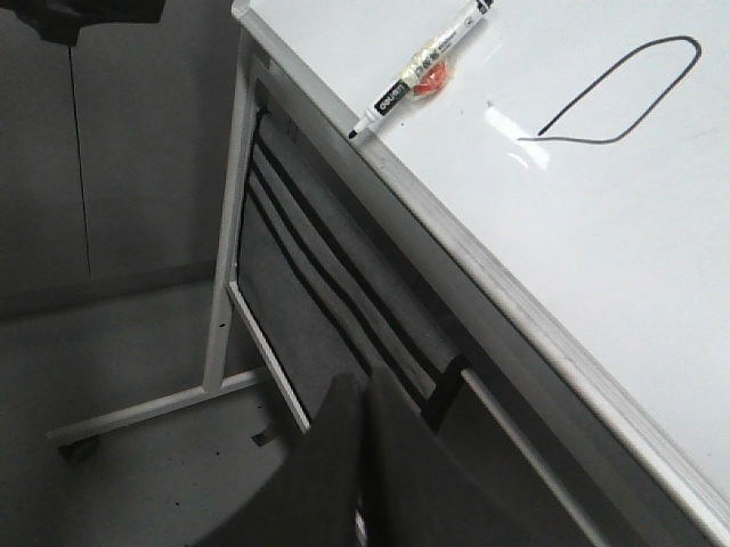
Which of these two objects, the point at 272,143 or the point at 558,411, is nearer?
the point at 558,411

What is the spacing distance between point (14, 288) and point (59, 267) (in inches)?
3.88

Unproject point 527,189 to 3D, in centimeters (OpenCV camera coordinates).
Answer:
(10.1, -4.6, 35.8)

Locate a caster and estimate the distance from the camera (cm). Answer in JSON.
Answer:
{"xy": [80, 450], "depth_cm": 102.6}

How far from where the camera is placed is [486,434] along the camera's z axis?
1.461 feet

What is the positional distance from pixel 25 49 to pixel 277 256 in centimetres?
51.6

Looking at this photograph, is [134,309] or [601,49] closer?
[601,49]

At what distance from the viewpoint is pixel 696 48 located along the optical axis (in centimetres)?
31.6

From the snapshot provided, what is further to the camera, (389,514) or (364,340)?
(364,340)

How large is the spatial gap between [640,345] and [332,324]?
348mm

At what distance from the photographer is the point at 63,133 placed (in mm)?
951

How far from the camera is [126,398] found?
1.171 meters

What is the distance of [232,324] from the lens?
1.000m

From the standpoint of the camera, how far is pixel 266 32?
21.80 inches

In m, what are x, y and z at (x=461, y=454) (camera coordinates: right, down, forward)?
(0.080, 0.167, 0.488)

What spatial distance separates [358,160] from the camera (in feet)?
1.529

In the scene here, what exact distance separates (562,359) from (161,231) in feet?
3.522

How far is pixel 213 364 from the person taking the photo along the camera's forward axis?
42.18 inches
